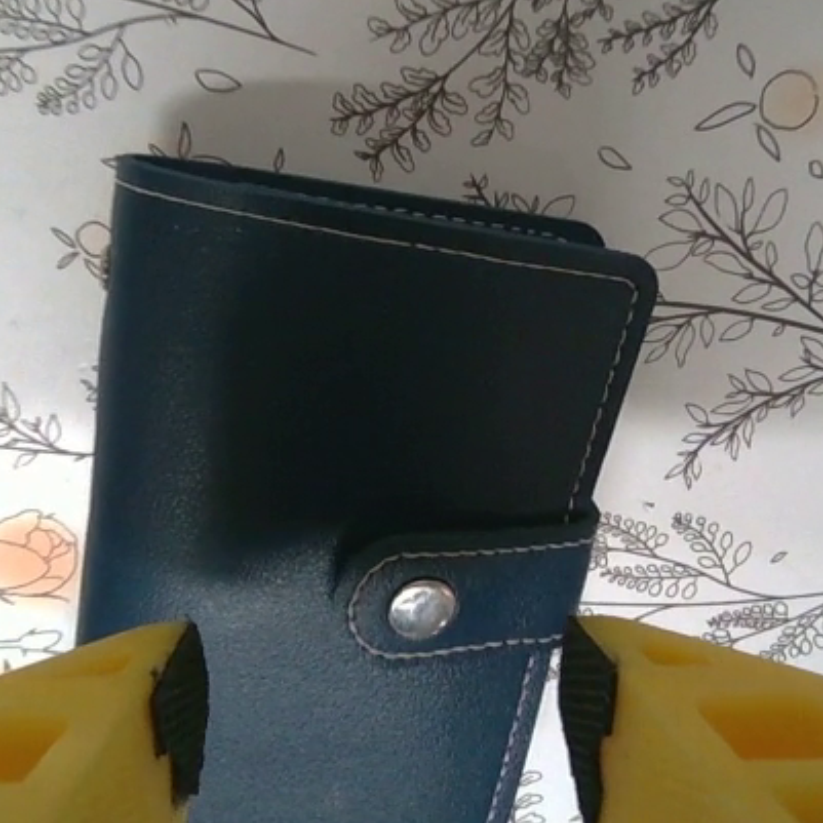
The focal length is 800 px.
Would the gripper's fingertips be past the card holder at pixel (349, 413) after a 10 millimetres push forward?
No
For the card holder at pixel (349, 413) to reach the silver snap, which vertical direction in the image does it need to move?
Down
